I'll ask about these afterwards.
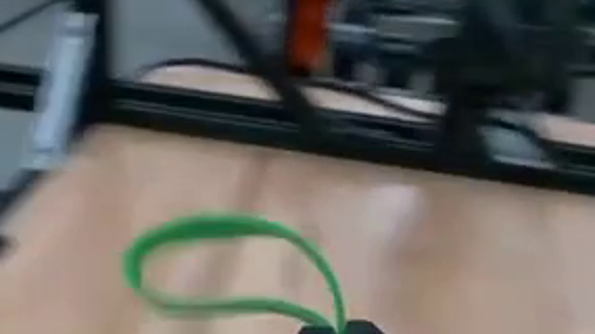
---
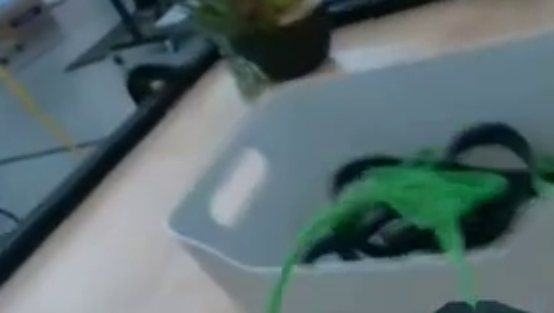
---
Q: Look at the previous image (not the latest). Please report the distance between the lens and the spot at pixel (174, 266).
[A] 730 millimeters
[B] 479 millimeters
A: [B]
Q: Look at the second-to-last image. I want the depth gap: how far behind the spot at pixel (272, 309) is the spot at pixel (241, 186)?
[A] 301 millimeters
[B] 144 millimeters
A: [B]
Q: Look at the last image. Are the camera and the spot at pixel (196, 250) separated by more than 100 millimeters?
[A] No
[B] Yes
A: [B]
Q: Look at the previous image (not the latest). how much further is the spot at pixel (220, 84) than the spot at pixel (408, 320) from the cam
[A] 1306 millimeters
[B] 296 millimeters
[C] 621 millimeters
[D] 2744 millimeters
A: [B]
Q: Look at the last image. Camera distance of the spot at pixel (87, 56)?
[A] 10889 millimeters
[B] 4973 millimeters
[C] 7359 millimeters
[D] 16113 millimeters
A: [B]
